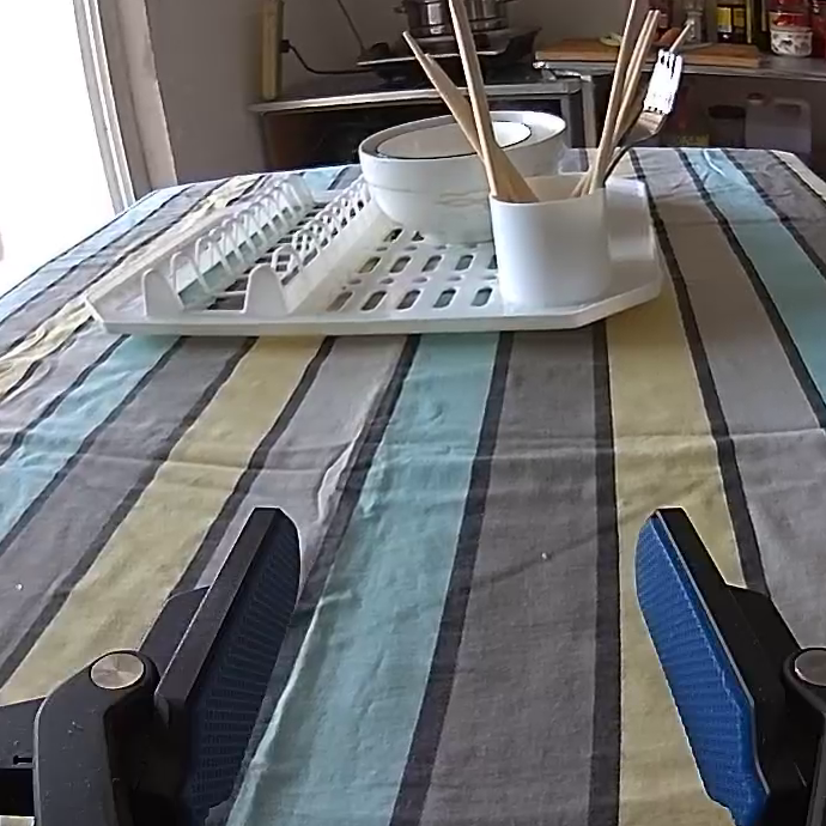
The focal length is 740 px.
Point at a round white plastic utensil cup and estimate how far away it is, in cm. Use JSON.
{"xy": [550, 247], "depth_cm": 39.7}
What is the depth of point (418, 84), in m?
1.470
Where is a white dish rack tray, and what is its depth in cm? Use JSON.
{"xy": [277, 242], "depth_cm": 58.5}
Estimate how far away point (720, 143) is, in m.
1.607
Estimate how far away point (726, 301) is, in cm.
42.5
